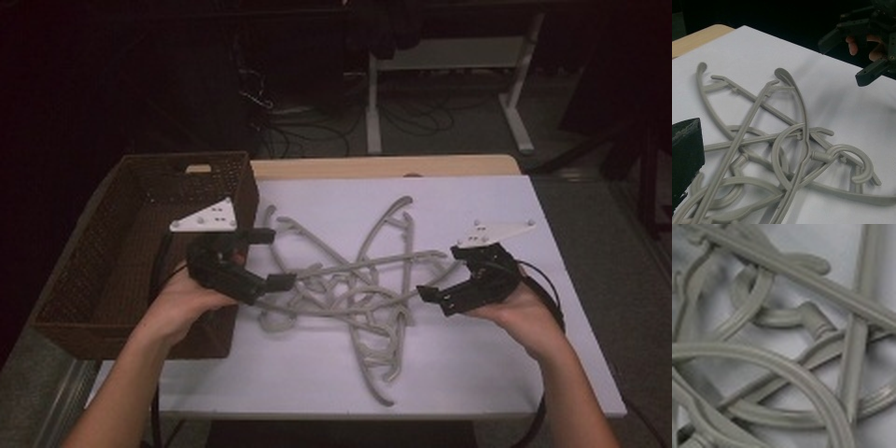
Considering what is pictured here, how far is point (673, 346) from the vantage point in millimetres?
270

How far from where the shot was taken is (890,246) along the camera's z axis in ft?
1.060

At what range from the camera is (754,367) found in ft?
0.894

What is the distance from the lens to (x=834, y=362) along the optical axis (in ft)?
0.862

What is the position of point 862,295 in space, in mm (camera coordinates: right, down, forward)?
(44, -22, 284)

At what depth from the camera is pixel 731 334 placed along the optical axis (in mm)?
288

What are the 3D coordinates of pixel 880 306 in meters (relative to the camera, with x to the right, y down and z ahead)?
(0.052, -0.016, 0.271)

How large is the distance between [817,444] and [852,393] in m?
0.030

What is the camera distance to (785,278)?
31.3 cm

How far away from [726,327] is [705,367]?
0.086 feet

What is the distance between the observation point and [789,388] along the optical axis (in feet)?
0.842

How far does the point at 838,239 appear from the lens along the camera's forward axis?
33.7 centimetres

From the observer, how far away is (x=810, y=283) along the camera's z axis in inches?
11.66

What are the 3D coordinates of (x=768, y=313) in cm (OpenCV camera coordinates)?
(-0.7, -1.2, 29.0)
